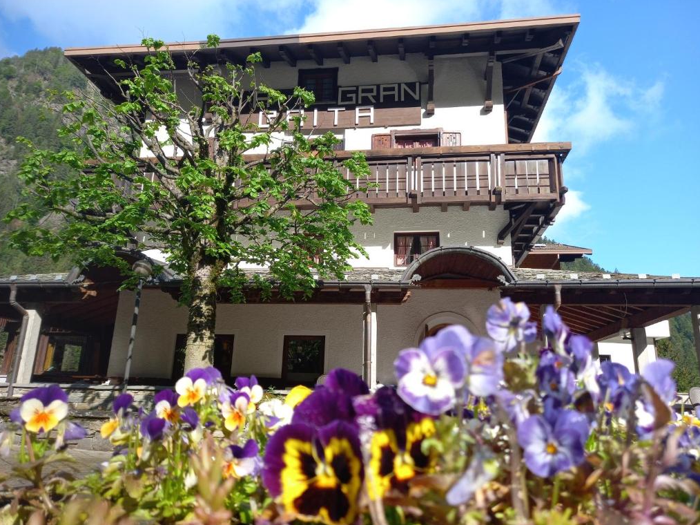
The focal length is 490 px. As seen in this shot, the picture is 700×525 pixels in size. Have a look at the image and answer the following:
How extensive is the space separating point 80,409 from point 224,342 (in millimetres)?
4547

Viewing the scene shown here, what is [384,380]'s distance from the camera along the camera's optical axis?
11.4m

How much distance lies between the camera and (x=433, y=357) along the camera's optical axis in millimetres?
817

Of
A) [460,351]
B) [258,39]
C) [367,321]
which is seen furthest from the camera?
[258,39]

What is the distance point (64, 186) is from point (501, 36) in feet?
35.9

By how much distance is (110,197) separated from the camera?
708 centimetres

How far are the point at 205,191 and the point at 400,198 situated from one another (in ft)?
17.6

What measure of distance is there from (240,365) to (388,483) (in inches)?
463

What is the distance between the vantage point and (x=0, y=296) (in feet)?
38.1

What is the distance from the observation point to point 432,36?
506 inches

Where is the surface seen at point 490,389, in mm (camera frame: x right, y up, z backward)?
(217, -196, -754)

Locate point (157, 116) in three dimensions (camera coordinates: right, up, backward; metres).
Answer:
(-3.05, 2.31, -7.72)

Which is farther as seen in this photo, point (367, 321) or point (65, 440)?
point (367, 321)

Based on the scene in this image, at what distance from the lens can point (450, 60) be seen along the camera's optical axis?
13.8m

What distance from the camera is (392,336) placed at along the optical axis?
11.7 m

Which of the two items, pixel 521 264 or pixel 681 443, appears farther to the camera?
pixel 521 264

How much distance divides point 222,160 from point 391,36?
674cm

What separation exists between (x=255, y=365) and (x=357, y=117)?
7.28m

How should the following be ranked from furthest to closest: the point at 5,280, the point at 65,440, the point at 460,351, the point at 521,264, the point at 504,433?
the point at 521,264 > the point at 5,280 > the point at 65,440 > the point at 504,433 > the point at 460,351

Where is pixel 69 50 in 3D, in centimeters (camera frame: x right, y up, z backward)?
(-790, 596, -1373)

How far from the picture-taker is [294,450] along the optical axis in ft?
2.99

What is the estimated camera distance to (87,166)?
7516 millimetres

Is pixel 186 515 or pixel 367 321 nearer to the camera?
pixel 186 515
